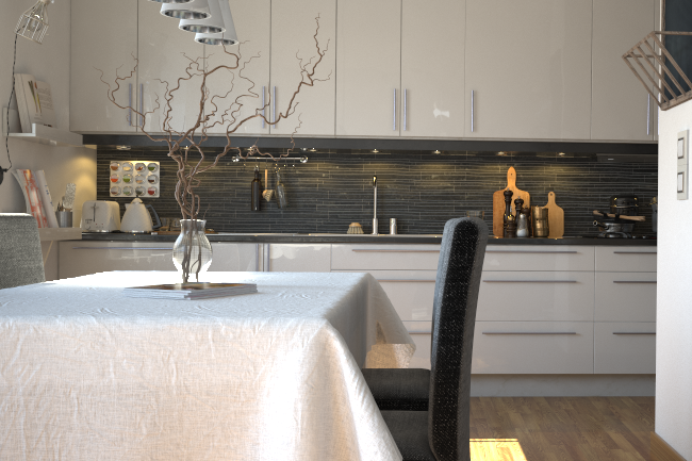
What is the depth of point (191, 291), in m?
2.344
